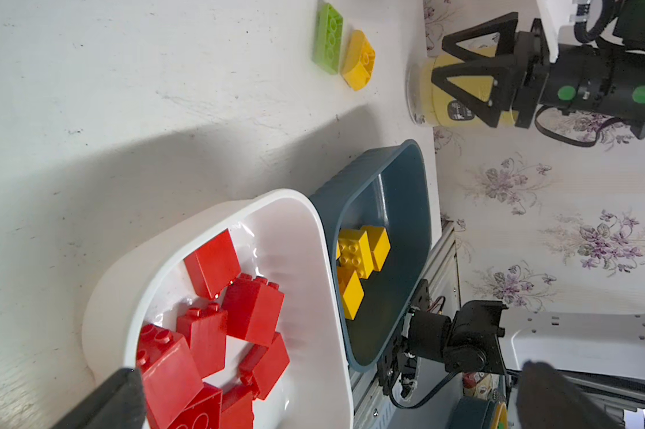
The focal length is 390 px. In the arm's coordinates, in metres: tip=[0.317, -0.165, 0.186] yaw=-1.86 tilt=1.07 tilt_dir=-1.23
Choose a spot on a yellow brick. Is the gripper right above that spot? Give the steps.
Yellow brick: at (352, 290)
Spot straight below the gripper: (28, 293)
Gap right in the image: about 0.283 m
Gap up in the image: about -0.049 m
Image right, in the arm's axes = (cos(yaw), sin(yaw)) = (cos(-1.86), sin(-1.86)) = (-0.285, -0.958)
Image up, in the arm's axes = (-sin(yaw), cos(yaw)) = (0.958, -0.285)
Move = gap right * image right + gap up * image up = 0.283 * (-0.285, -0.958) + (-0.049) * (0.958, -0.285) = (-0.128, -0.257) m
Target = tip + move = (0.317, -0.165) + (-0.128, -0.257) = (0.189, -0.422) m
Distance to move = sqrt((-0.128)^2 + (-0.257)^2) = 0.287 m
Lined up (within 0.02 m)? 0.287 >= 0.02, so no
